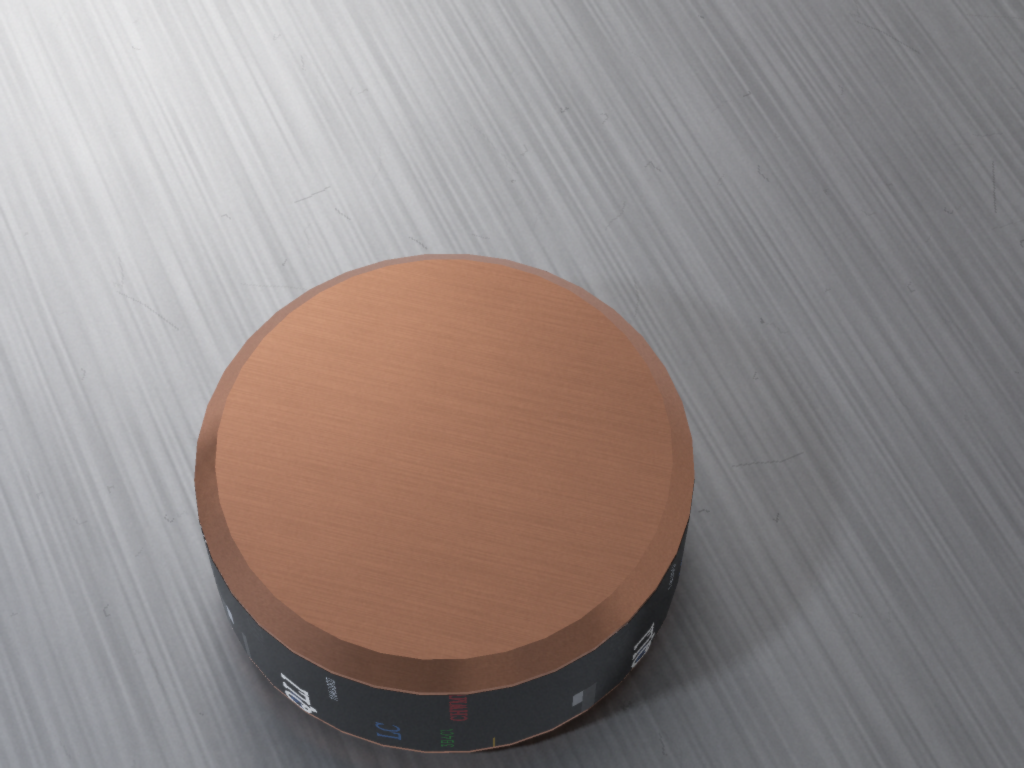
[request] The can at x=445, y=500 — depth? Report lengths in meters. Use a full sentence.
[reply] The can at x=445, y=500 has a depth from the camera of 0.336 m.
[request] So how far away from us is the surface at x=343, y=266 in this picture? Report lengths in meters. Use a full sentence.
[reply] The surface at x=343, y=266 appears at a camera distance of 0.403 m.
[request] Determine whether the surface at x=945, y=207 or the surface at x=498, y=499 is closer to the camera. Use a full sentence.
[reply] Comparing the surface at x=945, y=207 and the surface at x=498, y=499, the smaller distance from the camera belongs to the surface at x=498, y=499.
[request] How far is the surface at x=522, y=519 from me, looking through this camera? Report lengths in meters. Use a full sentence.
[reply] The camera sees the surface at x=522, y=519 at a depth of 0.335 m.
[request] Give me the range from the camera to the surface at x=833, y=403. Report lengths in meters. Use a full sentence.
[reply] The surface at x=833, y=403 is at a depth of 0.387 m.
